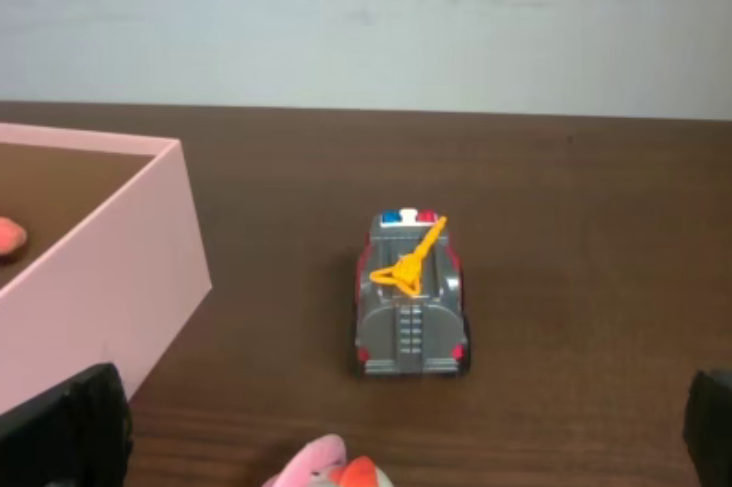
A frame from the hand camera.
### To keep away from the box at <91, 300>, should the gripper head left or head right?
right

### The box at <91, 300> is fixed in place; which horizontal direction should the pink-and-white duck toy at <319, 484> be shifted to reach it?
left

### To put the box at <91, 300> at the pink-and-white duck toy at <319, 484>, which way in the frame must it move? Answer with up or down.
down

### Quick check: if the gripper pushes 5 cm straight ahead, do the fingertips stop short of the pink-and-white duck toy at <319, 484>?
Yes.

